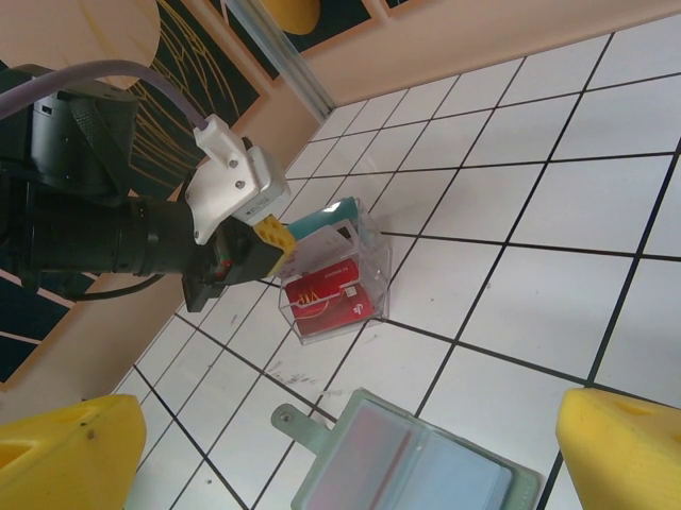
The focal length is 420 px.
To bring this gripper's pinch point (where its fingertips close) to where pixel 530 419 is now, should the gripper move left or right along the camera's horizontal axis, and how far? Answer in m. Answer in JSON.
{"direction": "right", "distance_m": 0.118}

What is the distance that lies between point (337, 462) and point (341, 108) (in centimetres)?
67.4

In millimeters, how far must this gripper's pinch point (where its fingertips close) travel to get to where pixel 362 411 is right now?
258

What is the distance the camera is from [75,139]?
0.789 ft

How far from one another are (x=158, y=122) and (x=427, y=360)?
0.629 meters

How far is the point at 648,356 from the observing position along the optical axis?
245 millimetres

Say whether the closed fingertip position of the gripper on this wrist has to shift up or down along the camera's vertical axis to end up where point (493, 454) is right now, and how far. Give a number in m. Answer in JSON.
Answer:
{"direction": "down", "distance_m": 0.089}

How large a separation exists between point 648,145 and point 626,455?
1.171ft

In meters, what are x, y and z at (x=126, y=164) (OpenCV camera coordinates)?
(-0.137, -0.061, 0.268)

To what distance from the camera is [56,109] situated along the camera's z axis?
0.763 feet

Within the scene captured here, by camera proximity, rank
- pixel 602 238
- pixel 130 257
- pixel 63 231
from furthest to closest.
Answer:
pixel 602 238, pixel 130 257, pixel 63 231

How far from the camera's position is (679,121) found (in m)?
0.333

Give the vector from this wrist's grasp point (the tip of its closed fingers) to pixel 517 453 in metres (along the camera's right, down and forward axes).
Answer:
(0.107, 0.084, 0.162)

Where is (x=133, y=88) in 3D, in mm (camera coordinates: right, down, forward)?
(-344, -285, 693)

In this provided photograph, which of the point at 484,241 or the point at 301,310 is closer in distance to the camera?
the point at 484,241

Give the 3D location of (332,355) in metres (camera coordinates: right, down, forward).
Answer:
(-0.007, 0.093, 0.407)

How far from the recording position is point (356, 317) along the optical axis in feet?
1.319

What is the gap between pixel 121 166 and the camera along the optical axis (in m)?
0.265

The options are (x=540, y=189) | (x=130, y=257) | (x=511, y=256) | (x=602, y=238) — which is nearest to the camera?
(x=130, y=257)

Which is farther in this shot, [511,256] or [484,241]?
[484,241]

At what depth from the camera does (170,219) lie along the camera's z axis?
299 millimetres

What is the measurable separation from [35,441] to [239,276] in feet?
0.939

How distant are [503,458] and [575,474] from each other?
0.645 ft

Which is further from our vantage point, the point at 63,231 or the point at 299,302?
the point at 299,302

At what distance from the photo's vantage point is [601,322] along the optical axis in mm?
274

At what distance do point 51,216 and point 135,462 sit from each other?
223 millimetres

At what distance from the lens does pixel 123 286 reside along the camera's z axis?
2.341 ft
